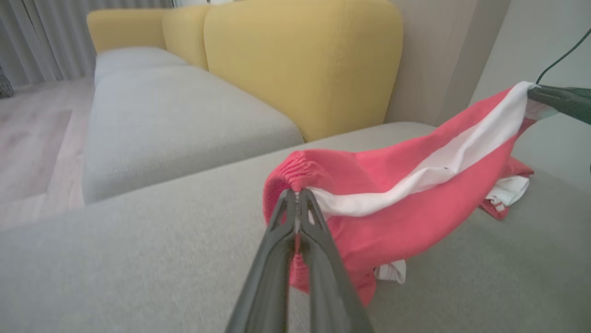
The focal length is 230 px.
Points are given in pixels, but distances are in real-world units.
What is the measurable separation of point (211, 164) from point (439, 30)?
736mm

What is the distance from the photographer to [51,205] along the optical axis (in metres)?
0.833

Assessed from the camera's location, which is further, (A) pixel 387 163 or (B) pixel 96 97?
(B) pixel 96 97

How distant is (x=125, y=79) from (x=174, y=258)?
1.078m

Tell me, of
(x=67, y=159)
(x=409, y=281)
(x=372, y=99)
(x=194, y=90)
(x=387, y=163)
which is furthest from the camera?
(x=67, y=159)

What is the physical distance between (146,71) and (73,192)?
0.631 metres

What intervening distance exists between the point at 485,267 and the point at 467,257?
0.78 inches

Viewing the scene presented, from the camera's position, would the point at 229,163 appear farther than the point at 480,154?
Yes

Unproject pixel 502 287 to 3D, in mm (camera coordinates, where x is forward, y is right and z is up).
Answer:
(238, 228, -122)

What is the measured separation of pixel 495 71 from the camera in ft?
2.415

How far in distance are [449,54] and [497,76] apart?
10.63 inches

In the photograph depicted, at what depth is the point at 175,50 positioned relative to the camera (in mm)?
1867

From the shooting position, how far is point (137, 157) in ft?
1.596

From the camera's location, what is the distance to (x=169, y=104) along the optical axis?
27.23 inches

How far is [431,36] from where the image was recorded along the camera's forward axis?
648 mm

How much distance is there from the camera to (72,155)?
113.0cm

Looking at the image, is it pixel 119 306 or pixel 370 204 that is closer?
pixel 370 204

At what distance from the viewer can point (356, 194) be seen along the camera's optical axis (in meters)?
0.138

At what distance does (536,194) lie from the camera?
14.98 inches

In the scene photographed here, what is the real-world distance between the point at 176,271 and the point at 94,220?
164 mm

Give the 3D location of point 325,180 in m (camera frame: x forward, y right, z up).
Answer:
(0.121, 0.016, -0.002)

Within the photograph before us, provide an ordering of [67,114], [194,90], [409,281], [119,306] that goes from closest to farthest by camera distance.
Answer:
[119,306], [409,281], [194,90], [67,114]

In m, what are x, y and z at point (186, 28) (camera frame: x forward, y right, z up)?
(1.480, -0.732, 0.998)
